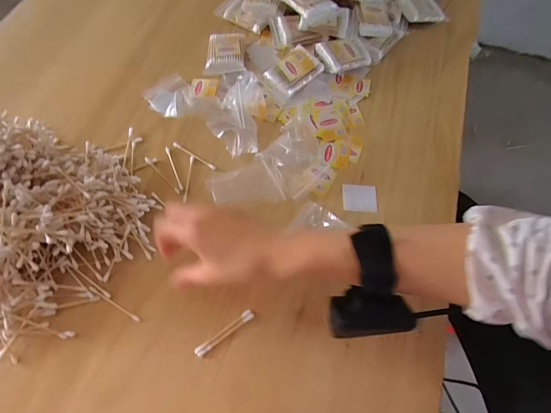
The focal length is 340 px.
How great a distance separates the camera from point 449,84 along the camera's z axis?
539 millimetres

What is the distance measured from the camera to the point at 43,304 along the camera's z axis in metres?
0.344

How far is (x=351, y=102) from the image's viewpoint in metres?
0.510

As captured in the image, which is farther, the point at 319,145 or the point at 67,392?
the point at 319,145

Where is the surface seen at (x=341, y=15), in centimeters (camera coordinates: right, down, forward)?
(9.7, -28.7, 52.4)

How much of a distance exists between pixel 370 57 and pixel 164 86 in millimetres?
309

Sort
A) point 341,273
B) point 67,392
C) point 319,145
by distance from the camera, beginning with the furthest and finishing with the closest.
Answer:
point 319,145 → point 67,392 → point 341,273

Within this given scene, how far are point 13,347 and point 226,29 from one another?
53.4cm

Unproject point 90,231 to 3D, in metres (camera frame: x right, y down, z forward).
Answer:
(-0.207, 0.027, 0.362)

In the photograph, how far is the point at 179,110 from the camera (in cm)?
47.1

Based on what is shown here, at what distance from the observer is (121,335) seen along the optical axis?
1.167 ft

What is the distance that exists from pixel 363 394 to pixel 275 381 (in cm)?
9.0

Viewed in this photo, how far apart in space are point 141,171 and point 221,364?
259mm

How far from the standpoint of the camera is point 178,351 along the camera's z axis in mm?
354

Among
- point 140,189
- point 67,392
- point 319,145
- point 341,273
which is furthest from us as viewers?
point 319,145

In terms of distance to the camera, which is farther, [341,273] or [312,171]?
[312,171]

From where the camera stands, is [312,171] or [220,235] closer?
[220,235]

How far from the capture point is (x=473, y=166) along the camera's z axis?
44.71 inches

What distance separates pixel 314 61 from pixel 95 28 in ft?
1.117

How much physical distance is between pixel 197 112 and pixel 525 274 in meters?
0.401

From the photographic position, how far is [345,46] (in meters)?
0.521

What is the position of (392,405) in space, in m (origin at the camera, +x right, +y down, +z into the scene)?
(0.115, 0.199, 0.354)

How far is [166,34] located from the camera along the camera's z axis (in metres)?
0.540
